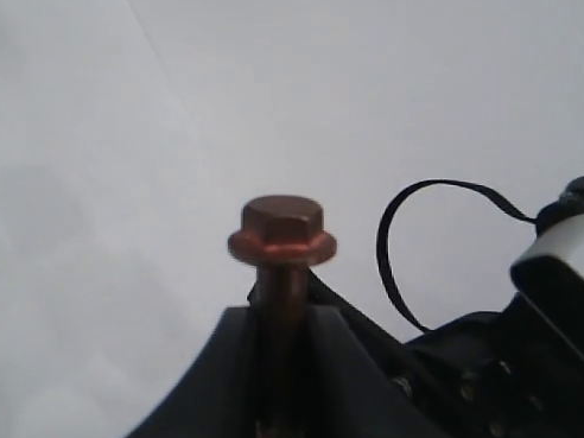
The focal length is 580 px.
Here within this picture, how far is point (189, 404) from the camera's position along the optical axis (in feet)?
0.27

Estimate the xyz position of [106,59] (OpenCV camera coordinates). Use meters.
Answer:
(-0.186, -0.159, 0.576)

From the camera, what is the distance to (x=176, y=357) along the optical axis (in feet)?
1.50

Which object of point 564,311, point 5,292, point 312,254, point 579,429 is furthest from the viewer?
point 5,292

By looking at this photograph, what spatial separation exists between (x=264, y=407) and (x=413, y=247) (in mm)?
557

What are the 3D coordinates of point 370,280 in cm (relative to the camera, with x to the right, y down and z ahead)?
(8.9, 6.9, 66.6)

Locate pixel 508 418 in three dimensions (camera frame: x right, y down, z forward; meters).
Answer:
(0.064, 0.059, 0.180)

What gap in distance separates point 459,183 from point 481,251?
0.247 feet

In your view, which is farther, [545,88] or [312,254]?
[545,88]

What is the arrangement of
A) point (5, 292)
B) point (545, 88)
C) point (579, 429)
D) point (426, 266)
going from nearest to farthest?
point (579, 429) → point (5, 292) → point (545, 88) → point (426, 266)

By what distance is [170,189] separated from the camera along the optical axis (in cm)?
57.1

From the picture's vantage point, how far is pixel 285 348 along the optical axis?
0.10 metres

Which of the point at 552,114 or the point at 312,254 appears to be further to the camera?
the point at 552,114

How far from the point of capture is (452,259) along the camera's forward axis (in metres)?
0.64

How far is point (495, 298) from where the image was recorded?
0.63 m

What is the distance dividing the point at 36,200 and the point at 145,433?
36.4cm

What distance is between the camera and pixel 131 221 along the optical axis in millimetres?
488

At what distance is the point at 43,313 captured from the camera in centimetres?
36.0

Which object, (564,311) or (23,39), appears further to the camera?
(23,39)

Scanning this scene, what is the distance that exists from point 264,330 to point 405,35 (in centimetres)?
55.2

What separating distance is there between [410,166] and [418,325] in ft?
0.58

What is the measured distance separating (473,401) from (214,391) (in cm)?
12.2

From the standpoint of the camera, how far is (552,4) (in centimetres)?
55.8
